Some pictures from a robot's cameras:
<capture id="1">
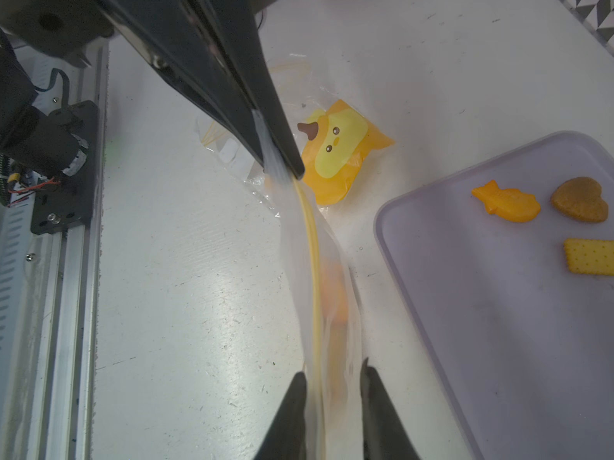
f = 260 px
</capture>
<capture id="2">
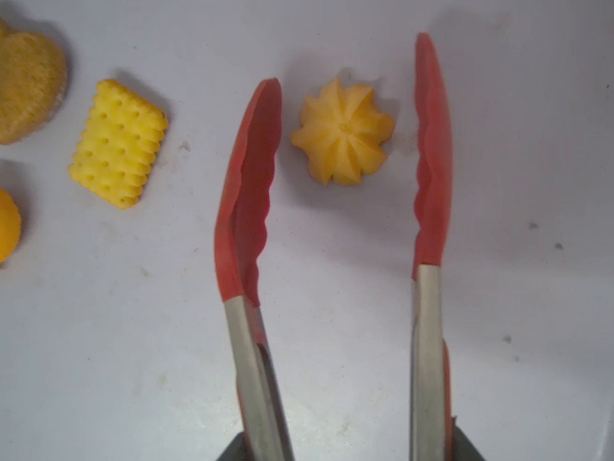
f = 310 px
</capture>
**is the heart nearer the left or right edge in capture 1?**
right

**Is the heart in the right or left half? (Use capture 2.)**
left

